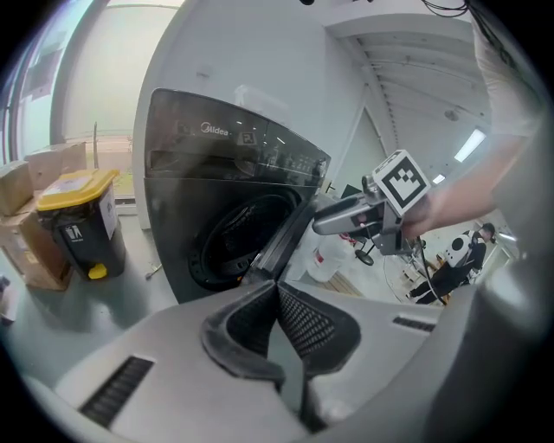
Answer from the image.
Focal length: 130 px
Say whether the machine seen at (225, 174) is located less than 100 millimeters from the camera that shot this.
Nope.
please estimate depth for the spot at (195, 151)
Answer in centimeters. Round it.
It's about 19 centimeters away.
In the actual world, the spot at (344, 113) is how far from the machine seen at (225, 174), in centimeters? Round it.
roughly 212 centimeters
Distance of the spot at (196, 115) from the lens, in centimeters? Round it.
The depth is 15 centimeters.
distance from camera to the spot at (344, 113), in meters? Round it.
Looks like 1.43 meters.
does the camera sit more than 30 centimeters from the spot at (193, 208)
Nope.
